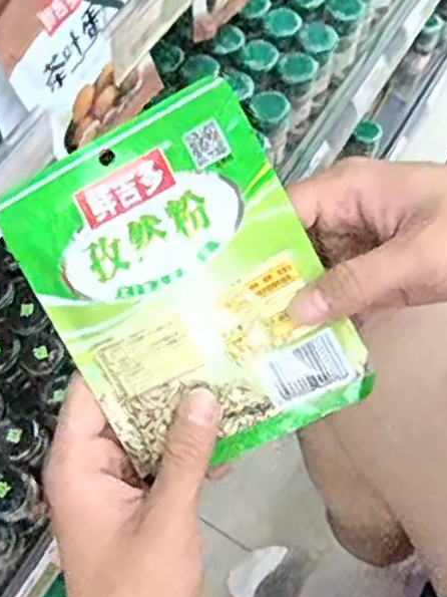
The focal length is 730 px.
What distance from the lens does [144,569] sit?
1.004 ft

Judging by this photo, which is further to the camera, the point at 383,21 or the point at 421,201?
the point at 383,21

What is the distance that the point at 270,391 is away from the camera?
1.106ft

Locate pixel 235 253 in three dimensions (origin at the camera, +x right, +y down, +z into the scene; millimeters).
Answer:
(5, -20, 322)

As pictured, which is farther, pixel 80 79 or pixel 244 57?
pixel 244 57

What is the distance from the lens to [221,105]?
31.3 cm

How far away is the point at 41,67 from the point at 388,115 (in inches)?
27.74

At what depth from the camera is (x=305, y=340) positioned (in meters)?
0.331

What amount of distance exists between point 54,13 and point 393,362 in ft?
1.101

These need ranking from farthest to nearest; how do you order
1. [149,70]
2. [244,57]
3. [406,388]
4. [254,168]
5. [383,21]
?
[383,21], [244,57], [149,70], [406,388], [254,168]

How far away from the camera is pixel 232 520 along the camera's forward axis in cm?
103.6

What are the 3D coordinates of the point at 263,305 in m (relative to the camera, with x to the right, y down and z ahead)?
(0.018, 0.003, 0.329)

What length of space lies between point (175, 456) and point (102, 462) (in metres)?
0.036

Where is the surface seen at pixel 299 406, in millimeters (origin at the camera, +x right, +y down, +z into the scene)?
(34, 49, 340)

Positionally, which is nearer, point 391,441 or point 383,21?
point 391,441

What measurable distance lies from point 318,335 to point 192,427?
70 millimetres

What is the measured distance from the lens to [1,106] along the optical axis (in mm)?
508

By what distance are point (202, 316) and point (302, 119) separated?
50.9cm

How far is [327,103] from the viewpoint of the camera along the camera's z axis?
2.714 ft

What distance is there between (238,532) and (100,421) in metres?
0.737

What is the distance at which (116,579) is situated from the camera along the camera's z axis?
1.031ft

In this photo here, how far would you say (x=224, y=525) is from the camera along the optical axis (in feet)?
3.392

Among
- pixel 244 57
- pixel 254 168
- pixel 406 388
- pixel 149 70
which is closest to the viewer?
pixel 254 168
